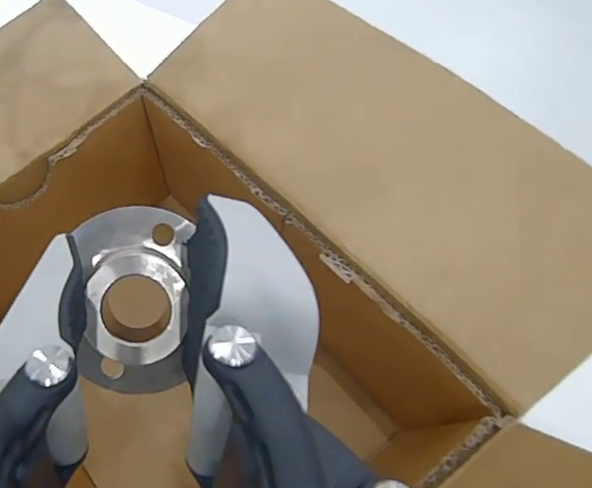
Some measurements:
### Could you estimate how far the point at (111, 161) is from the camera? Roughly is fine.
36 centimeters

### Which is the far one, the point at (10, 375) or the point at (399, 59)?
The point at (399, 59)

### For this image, determine the depth of the point at (238, 148). Roughly is fine.
31 centimeters

### how far is the point at (111, 161) from the open box located at (376, 154) in real life
Roughly is fine.
20 centimeters

### please estimate depth for the open box located at (376, 154)
Roughly is fine.
30 centimeters

### What's the as-the-crow-flies distance from the point at (494, 392) to the point at (254, 72)? Roughly is fine.
23 centimeters

